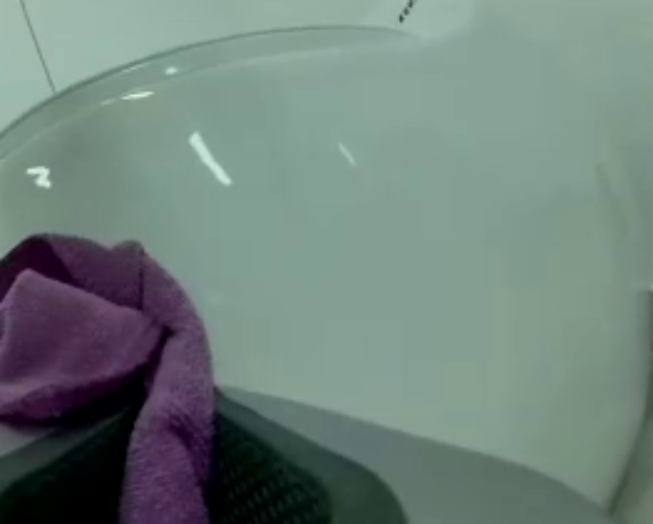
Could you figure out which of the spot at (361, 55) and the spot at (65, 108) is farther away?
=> The spot at (361, 55)
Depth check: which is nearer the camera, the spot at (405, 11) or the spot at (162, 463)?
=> The spot at (162, 463)
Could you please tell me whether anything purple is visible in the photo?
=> Yes, there is.
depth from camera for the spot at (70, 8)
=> 916 mm
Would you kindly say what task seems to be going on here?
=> It looks like the gripper is using a cloth to wipe something clean.
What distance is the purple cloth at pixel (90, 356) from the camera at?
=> 89 mm
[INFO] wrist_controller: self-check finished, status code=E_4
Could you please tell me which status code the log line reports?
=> E_4
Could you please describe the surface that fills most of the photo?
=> It is a smooth, glossy, pale surface with a curved rim, like that of a basin.
